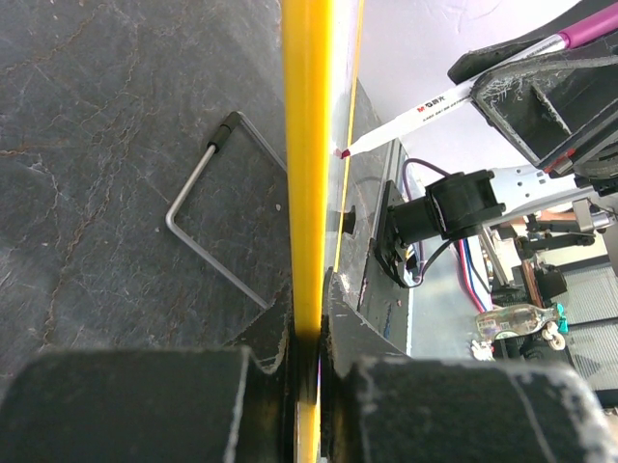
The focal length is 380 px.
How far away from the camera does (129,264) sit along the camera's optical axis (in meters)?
0.208

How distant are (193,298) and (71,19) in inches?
7.22

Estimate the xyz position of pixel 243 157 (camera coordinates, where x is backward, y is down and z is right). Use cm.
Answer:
(-32.7, -6.5, -6.2)

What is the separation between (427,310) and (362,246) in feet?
0.686

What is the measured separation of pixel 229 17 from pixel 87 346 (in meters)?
0.340

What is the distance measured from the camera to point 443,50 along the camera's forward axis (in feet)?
2.280

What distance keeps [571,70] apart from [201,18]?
296 millimetres

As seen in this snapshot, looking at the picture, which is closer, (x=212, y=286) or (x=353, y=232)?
(x=212, y=286)

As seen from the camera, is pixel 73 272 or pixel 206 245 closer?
pixel 73 272

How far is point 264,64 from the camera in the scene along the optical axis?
41.1 cm

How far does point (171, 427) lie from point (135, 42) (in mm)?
297

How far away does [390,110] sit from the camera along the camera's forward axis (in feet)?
2.552

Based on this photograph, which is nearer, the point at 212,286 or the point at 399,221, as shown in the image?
the point at 212,286

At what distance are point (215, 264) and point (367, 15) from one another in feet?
1.998

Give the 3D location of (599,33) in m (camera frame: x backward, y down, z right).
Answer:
(-0.192, -0.102, 0.145)

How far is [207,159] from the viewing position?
0.285 m

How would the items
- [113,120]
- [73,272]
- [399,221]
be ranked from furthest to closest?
[399,221]
[113,120]
[73,272]

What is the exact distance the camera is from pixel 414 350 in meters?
0.517

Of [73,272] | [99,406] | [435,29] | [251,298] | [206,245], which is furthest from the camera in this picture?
[435,29]

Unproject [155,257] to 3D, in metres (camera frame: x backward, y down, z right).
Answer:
(-0.223, 0.015, -0.094)

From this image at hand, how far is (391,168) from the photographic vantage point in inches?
27.91

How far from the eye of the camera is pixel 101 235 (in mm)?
199

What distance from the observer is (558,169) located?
0.755 feet
